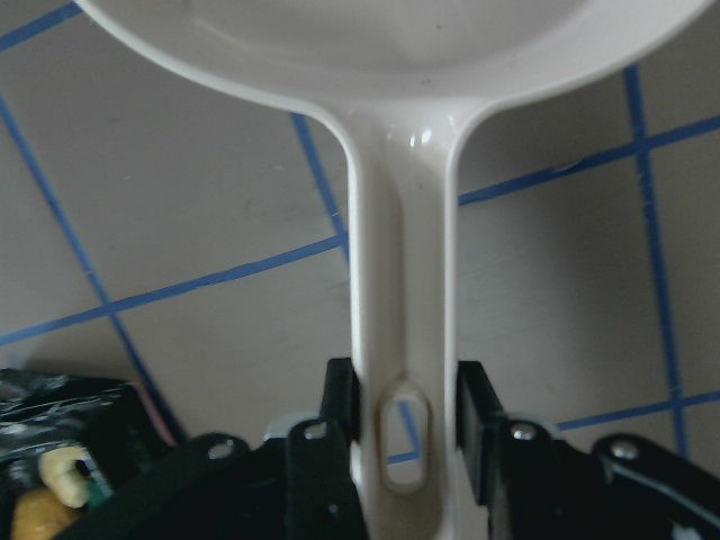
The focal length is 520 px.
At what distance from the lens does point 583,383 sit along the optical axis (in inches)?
17.70

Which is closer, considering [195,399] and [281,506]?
[281,506]

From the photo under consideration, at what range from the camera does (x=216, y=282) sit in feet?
1.503

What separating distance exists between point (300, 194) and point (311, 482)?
13.83 inches

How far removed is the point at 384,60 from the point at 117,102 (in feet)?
1.061

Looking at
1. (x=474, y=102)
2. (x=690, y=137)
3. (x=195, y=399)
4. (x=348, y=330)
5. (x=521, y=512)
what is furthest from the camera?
(x=195, y=399)

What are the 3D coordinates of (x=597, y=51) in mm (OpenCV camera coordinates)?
(67, -63, 150)

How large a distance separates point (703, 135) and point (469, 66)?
0.296 meters

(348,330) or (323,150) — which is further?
(348,330)

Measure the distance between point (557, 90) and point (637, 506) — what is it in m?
0.107

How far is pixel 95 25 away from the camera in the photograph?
40.1cm

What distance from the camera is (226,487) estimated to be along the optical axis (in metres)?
0.096

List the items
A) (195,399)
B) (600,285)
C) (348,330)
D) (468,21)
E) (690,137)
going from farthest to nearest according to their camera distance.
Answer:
(195,399), (348,330), (600,285), (690,137), (468,21)

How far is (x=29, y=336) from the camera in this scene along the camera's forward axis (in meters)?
0.500

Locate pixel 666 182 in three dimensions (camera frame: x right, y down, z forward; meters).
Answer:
(0.226, -0.065, 0.390)

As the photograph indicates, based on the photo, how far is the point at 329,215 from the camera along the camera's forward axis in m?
0.427

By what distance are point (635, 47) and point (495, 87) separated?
3.8 centimetres

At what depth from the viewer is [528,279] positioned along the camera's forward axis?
16.79 inches

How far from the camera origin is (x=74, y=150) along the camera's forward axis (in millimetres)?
438

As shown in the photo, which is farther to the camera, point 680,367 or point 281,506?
point 680,367

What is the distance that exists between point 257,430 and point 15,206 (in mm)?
299

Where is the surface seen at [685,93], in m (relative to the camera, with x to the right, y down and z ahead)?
(0.228, -0.124, 0.368)

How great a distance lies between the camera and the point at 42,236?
18.41 inches
